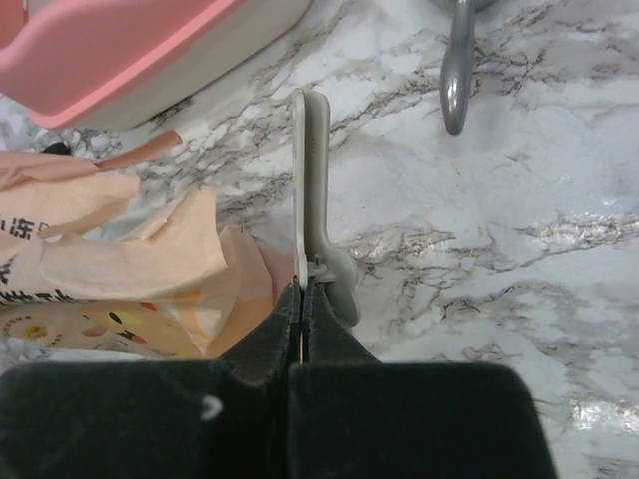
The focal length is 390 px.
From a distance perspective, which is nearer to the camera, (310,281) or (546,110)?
(310,281)

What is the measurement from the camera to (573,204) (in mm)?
246

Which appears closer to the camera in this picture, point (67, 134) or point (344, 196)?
point (344, 196)

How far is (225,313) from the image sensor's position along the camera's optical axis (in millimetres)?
220

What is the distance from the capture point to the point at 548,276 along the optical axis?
9.78 inches

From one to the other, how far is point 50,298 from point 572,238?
0.299m

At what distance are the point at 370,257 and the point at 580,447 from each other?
6.98 inches

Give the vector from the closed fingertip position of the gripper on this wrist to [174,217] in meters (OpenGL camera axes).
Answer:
(-0.064, 0.031, -0.037)

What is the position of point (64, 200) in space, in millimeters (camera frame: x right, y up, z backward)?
(-171, 28, -258)

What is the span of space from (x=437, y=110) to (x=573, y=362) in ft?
0.637

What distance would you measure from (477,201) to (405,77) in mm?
116

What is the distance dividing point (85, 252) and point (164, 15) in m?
0.215

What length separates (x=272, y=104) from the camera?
370 millimetres

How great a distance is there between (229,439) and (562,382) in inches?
10.25

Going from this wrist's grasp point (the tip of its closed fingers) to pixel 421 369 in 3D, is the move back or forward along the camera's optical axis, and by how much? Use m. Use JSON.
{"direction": "back", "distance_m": 0.115}

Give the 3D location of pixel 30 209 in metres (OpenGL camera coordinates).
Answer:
(-0.194, 0.022, -0.258)

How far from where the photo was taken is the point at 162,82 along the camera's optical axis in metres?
0.366

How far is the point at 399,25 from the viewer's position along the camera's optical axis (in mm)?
316

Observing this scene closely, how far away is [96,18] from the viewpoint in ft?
0.976

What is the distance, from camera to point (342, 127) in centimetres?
33.1

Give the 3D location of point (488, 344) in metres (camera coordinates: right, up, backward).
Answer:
(0.112, -0.069, -0.261)

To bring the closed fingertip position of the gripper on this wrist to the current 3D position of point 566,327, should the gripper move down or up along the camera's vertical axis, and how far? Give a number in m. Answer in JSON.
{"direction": "down", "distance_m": 0.034}

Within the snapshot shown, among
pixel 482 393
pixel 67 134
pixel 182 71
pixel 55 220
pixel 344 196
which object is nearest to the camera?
pixel 482 393

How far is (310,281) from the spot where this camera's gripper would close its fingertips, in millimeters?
6

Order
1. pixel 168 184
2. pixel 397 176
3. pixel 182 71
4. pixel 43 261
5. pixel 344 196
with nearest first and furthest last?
pixel 43 261 < pixel 397 176 < pixel 344 196 < pixel 182 71 < pixel 168 184

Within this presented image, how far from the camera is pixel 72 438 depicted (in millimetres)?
30

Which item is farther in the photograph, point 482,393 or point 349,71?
point 349,71
